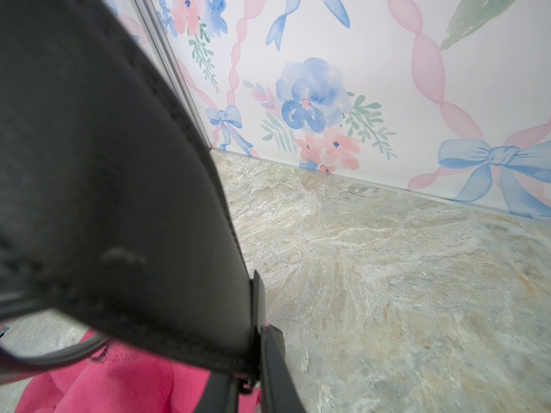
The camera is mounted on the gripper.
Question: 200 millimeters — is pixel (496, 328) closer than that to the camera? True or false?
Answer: false

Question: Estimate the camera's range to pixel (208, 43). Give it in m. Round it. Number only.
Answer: 0.51

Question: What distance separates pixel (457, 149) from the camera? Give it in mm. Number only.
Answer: 390

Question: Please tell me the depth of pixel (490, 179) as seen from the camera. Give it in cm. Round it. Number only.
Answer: 40

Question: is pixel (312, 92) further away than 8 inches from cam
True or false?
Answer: true

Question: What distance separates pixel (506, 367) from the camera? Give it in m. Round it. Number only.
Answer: 0.26

